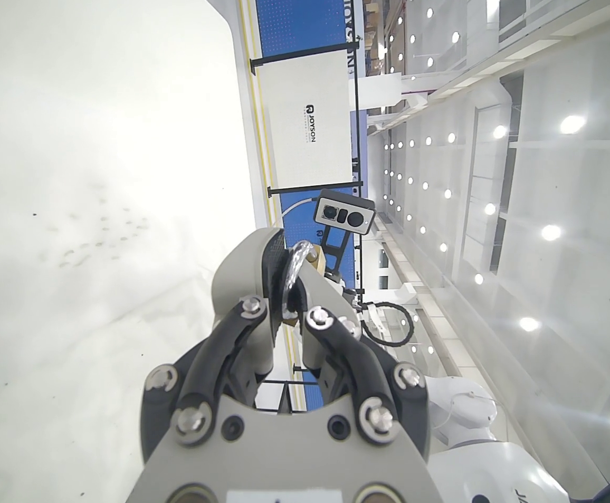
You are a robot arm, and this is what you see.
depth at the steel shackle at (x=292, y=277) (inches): 5
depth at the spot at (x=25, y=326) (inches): 6
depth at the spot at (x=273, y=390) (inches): 95
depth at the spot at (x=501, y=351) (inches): 173
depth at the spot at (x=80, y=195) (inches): 8
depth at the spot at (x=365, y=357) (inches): 3
